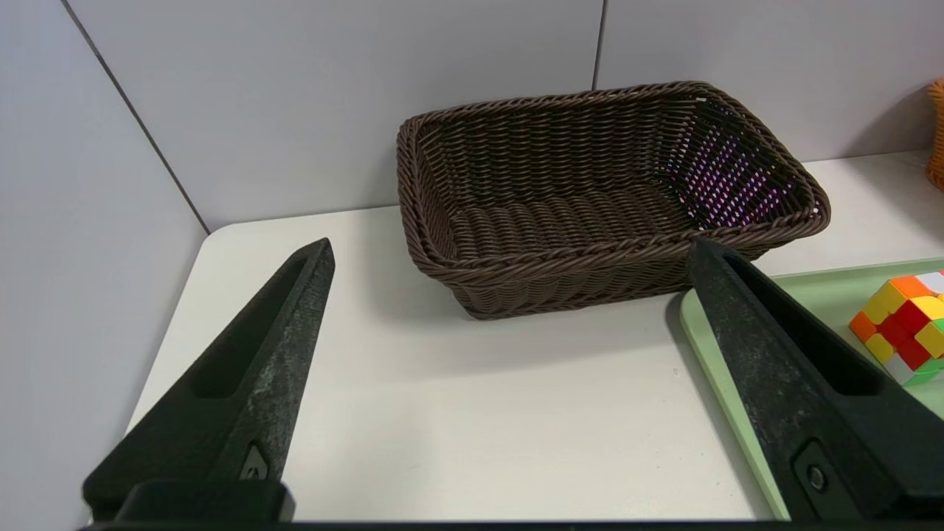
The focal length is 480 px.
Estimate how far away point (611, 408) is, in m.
0.337
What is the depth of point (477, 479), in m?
0.310
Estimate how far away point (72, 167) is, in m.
0.333
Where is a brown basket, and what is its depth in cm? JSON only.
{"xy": [565, 189], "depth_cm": 47.9}
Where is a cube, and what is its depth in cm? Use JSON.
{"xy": [896, 325], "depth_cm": 32.8}
